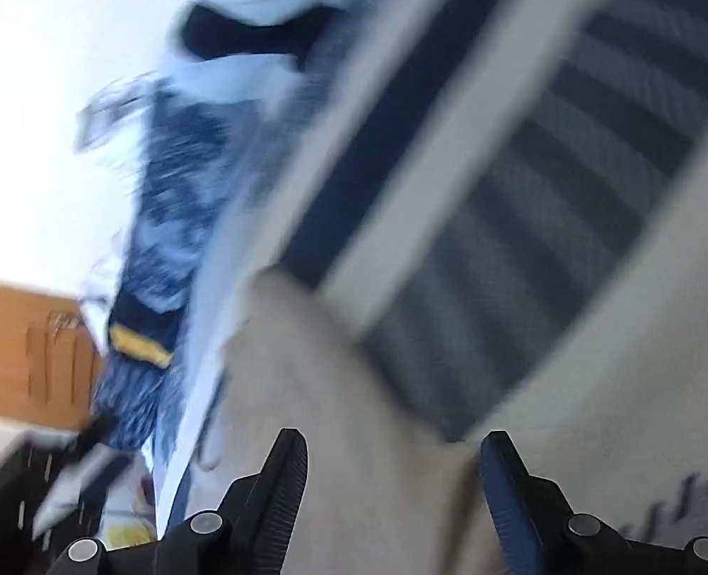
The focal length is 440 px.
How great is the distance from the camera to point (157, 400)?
897mm

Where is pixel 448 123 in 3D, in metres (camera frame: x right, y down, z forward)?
(0.052, -0.095, 0.233)

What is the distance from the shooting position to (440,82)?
0.817ft

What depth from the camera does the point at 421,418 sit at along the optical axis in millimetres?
198

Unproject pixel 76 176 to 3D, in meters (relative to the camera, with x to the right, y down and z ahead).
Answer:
(-1.078, -0.447, 1.397)

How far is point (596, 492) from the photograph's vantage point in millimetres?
116

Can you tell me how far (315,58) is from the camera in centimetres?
47.3

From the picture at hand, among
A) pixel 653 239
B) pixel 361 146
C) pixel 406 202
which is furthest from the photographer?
pixel 361 146

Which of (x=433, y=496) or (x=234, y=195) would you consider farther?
(x=234, y=195)

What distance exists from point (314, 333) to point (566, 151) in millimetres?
198

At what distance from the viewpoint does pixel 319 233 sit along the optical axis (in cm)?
34.1

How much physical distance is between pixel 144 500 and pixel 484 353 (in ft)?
7.801

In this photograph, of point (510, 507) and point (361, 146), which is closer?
point (510, 507)

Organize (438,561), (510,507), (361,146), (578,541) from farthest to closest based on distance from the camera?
1. (361,146)
2. (438,561)
3. (510,507)
4. (578,541)

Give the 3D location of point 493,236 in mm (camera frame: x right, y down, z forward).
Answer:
(62, -23, 186)

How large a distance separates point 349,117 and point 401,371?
0.229 meters

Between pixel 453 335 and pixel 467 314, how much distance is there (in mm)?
12

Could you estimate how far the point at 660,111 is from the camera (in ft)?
0.402

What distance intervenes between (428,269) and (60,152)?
1679 mm

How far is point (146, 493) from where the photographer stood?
1.991 meters

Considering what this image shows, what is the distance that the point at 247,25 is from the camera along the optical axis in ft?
1.574

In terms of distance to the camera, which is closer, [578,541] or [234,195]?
[578,541]

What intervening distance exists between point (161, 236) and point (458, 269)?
2.124ft
